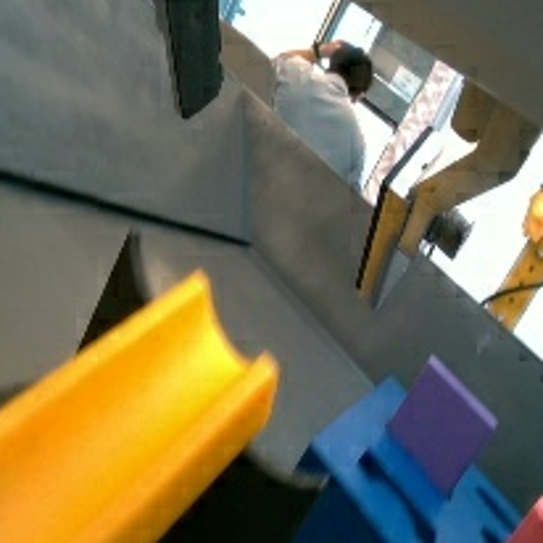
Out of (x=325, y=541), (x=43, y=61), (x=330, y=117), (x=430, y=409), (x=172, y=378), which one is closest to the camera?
(x=172, y=378)

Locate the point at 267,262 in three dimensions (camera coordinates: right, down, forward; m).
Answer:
(-0.006, -0.011, 0.628)

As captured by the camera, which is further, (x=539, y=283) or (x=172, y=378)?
(x=539, y=283)

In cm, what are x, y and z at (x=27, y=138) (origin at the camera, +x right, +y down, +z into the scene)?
(-19.6, -8.1, 32.1)

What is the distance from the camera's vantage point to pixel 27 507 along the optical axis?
0.122 meters

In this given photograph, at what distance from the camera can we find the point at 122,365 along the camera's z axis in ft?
0.468

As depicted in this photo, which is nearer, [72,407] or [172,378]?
[72,407]

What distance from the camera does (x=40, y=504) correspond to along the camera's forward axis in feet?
0.406

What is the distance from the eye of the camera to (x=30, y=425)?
0.124 m

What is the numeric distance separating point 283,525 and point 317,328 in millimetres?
427

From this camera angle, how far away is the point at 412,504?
0.253 metres

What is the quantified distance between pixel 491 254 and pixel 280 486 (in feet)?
9.706

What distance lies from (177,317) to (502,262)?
298.1 centimetres

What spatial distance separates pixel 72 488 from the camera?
0.423 feet

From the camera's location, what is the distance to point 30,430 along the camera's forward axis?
0.408ft

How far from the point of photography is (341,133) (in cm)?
173.4

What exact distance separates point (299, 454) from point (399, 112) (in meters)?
3.517

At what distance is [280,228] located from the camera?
2.071 feet

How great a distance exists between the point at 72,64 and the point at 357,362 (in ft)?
1.408

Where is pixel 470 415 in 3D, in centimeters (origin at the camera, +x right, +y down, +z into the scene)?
(13.6, 7.4, 28.7)

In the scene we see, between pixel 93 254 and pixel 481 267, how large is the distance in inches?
112.97

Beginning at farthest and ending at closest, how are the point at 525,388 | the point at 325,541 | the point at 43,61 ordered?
the point at 525,388 > the point at 43,61 > the point at 325,541

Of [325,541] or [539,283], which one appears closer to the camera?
[325,541]
